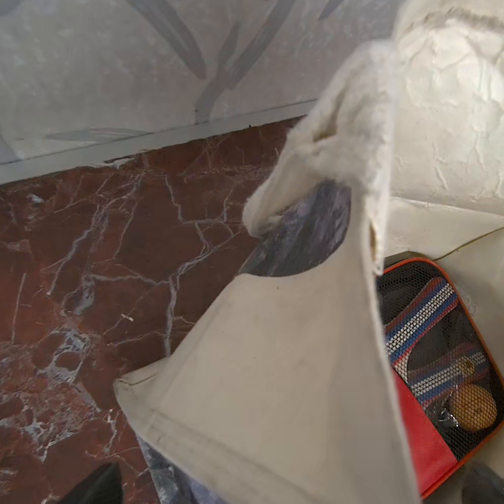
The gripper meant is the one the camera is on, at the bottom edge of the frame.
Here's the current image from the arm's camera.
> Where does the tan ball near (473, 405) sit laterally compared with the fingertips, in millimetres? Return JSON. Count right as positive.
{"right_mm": 167}
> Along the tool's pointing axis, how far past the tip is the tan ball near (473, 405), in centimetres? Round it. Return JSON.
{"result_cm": 17}
